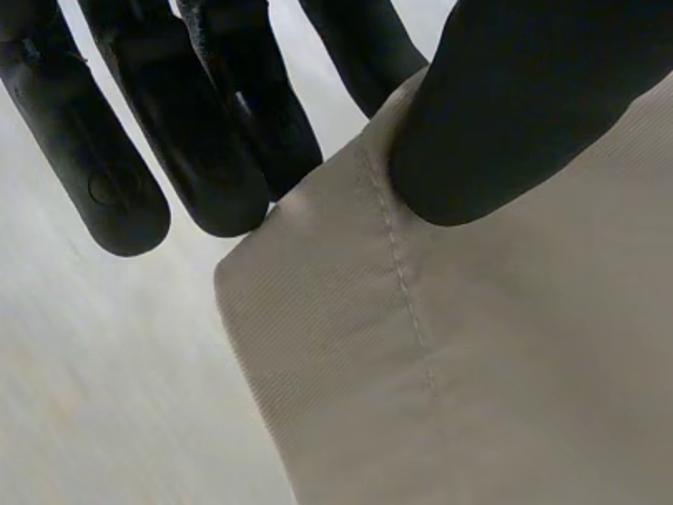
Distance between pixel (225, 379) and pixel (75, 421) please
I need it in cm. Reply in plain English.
Roughly 14.8 cm.
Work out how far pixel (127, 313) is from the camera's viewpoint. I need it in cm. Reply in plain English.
It's 66.3 cm away.
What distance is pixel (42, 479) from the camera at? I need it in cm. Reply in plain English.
Approximately 59.1 cm.
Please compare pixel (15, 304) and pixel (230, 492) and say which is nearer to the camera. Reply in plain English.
Pixel (230, 492) is nearer.
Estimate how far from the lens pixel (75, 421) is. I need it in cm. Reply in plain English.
61.4 cm or so.
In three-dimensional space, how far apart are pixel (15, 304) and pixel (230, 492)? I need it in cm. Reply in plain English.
About 30.4 cm.
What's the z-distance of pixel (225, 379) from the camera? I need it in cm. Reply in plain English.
It's 62.9 cm away.
